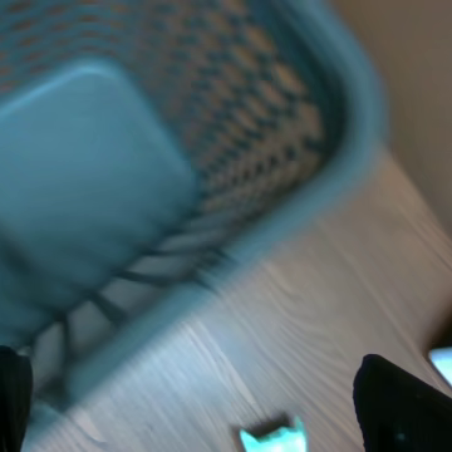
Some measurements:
lateral correction for the grey basket @ x=124, y=136 - left
TCP to the grey basket @ x=124, y=136 along tool axis - 40 cm
